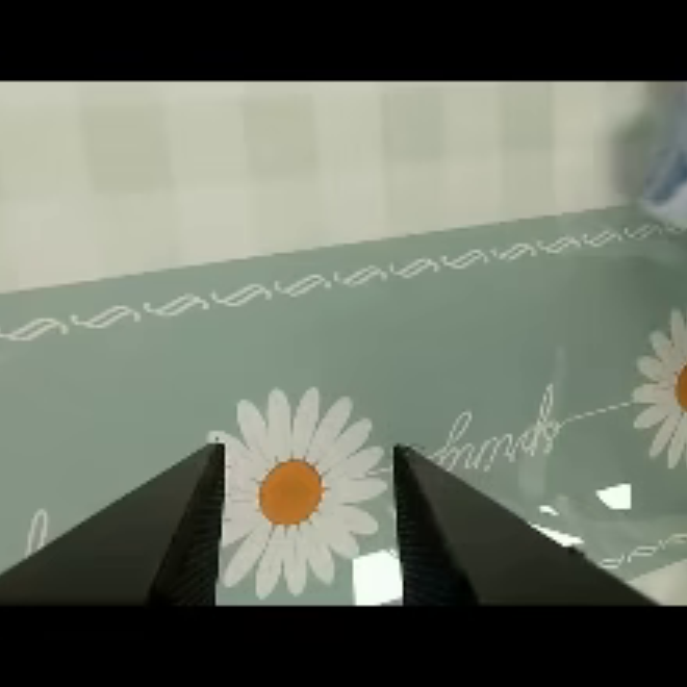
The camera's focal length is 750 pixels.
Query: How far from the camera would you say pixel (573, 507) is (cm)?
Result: 50.6 cm or so.
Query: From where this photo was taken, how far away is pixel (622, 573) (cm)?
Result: Maybe 53.6 cm.
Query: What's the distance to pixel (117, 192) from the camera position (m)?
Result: Pixel (117, 192) sits about 0.351 m away.
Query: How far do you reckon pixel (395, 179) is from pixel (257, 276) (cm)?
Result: Approximately 9.5 cm.
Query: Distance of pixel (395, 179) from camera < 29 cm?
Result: no
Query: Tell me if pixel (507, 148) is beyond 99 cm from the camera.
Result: no
